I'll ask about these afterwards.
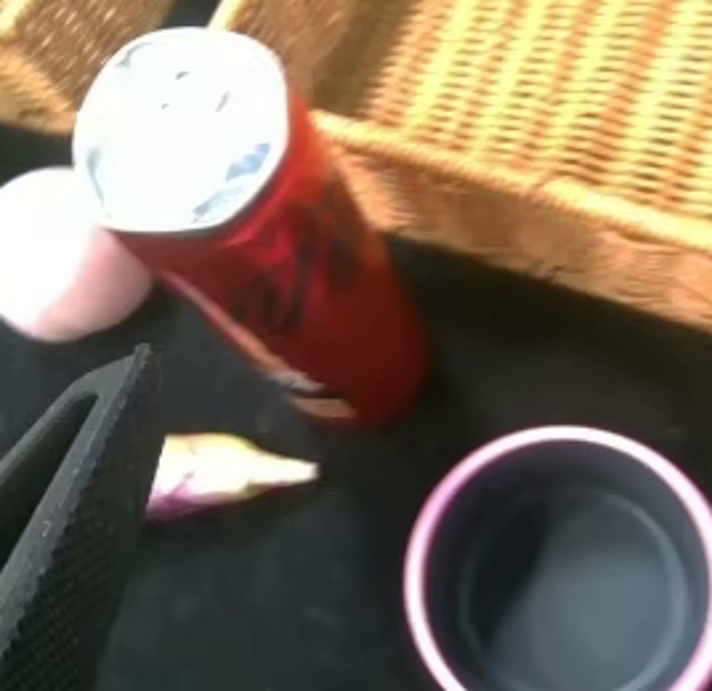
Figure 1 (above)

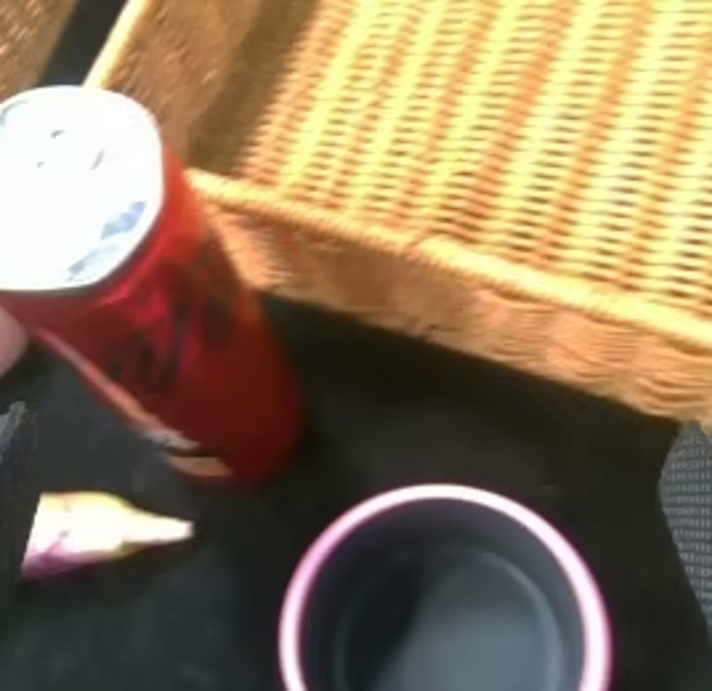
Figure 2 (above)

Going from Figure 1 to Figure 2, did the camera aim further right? yes
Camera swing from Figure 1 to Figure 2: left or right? right
